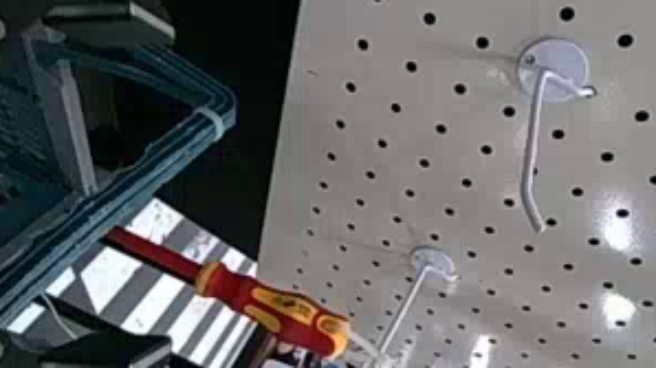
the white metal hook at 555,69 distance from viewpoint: 232 millimeters.
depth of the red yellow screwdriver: 288 millimeters.
